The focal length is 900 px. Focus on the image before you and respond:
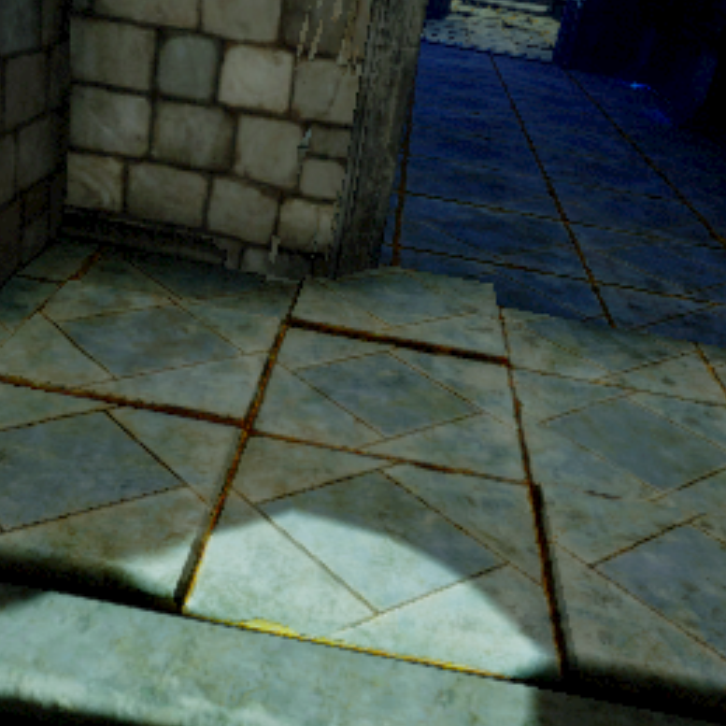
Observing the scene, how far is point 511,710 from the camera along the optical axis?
2.45 m

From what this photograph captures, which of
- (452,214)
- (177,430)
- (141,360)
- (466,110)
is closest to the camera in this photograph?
(177,430)

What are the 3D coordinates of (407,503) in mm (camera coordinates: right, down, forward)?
(149, 478, 3167)

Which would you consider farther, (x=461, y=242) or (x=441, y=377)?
(x=461, y=242)

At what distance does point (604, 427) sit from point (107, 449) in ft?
6.82

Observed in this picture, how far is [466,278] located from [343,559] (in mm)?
2642

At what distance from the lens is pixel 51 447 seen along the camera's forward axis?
119 inches

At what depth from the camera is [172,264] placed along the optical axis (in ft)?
15.6

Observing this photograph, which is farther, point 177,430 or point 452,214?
point 452,214

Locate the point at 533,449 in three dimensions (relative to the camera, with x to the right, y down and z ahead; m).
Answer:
(0.67, 0.34, 3.64)

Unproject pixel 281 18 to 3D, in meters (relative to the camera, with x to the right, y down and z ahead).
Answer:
(-0.40, -1.66, 4.19)

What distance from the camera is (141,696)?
89.1 inches

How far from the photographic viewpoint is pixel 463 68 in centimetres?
1272

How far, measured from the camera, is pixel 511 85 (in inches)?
473

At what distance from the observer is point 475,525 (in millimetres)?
3121

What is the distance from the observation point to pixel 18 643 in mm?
2336

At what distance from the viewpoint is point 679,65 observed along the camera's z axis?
13548 millimetres

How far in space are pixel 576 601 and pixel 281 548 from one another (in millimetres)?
912

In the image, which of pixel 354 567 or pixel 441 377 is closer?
pixel 354 567

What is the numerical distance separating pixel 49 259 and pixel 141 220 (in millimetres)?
529

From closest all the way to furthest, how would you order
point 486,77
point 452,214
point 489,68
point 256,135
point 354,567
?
1. point 354,567
2. point 256,135
3. point 452,214
4. point 486,77
5. point 489,68

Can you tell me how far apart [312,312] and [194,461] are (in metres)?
1.42

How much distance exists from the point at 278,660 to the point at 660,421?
228 cm
